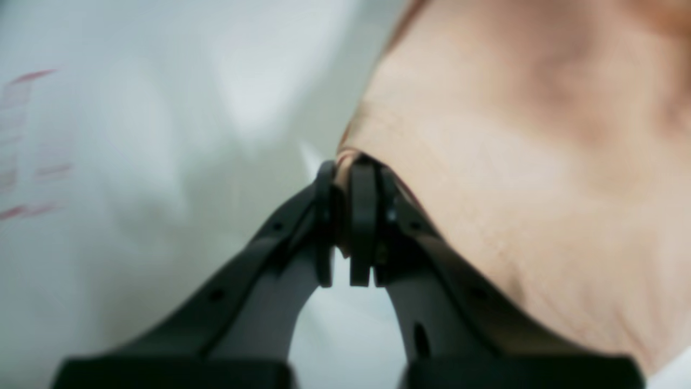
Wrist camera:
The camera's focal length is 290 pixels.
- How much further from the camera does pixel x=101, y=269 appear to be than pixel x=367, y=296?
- Close to 5.0 cm.
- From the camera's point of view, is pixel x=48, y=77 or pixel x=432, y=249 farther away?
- I think pixel x=48, y=77.
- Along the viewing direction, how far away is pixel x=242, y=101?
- Depth: 24.4 cm.
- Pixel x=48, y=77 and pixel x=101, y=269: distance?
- Roughly 23.7 cm in a straight line.
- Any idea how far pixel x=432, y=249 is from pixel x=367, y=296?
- Approximately 12.1 cm.
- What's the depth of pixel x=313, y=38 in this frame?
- Depth: 24.2 cm.
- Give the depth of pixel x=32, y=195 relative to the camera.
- Maybe 27.2 cm.
